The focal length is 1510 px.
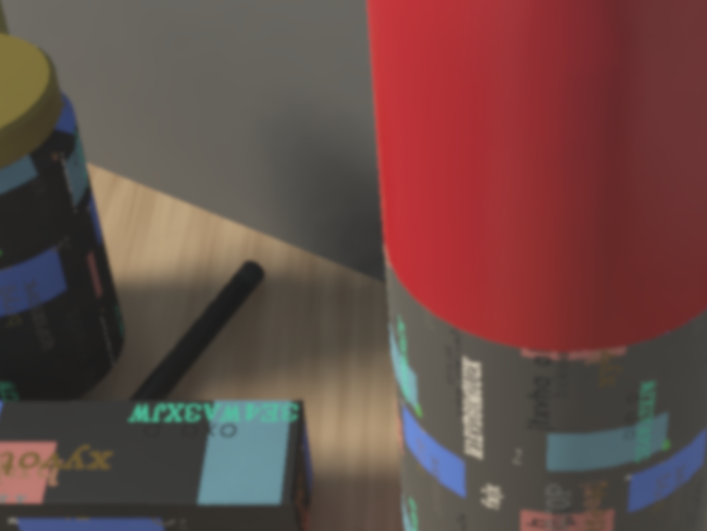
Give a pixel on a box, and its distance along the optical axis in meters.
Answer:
[8, 487], 0.479 meters

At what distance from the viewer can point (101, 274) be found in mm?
540

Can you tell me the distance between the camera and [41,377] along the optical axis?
0.537 metres

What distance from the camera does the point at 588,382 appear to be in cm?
35.2

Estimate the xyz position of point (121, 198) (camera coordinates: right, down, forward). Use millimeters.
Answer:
(-100, -29, 647)

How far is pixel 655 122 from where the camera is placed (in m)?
0.305

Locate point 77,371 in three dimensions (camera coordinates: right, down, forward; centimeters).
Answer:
(-10.0, 3.8, 54.5)

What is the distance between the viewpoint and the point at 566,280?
0.331m

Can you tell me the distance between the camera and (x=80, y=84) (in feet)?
2.081

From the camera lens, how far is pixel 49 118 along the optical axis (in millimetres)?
490

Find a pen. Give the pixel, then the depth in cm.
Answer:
[201,334], 56.8 cm

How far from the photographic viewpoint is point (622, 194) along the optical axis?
31.5cm
